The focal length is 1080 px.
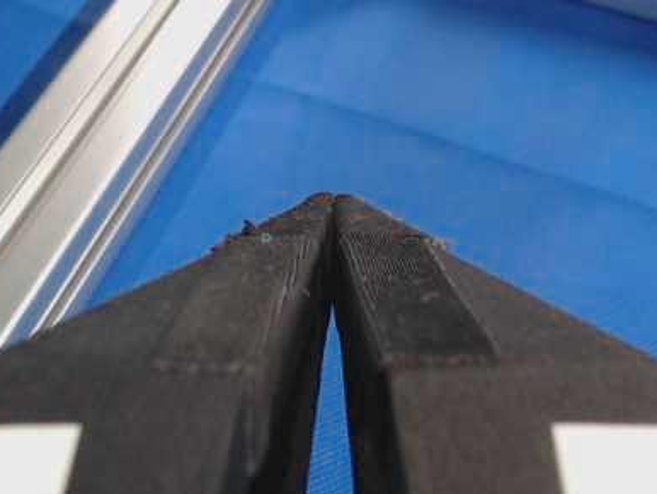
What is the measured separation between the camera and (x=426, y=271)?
10.6 cm

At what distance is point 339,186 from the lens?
0.295m

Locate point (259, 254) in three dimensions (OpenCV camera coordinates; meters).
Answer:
(-0.007, 0.001, 0.114)

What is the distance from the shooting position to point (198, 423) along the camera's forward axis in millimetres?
70

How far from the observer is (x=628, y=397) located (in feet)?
0.235

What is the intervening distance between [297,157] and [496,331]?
0.719 ft

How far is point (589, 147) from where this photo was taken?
31.1cm

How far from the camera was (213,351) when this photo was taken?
0.265 ft

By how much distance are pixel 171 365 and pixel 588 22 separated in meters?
0.293

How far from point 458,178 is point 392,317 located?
214mm

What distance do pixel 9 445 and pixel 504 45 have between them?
0.287 meters

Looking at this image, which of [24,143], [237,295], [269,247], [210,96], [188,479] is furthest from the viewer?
[210,96]

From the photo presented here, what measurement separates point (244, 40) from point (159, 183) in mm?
60

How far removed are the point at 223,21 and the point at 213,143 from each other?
1.38 inches

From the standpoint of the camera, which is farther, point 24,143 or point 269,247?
point 24,143

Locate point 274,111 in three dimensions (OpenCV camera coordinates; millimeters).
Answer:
(-15, -39, 311)

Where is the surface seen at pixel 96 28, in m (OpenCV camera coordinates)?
(-0.064, -0.061, 0.297)

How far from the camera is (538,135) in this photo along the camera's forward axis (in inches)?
12.29

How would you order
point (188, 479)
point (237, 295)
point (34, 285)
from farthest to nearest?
point (34, 285)
point (237, 295)
point (188, 479)

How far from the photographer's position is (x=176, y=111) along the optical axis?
0.290m

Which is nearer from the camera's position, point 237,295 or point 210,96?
point 237,295

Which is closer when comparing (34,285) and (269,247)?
(269,247)

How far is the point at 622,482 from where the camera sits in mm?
65
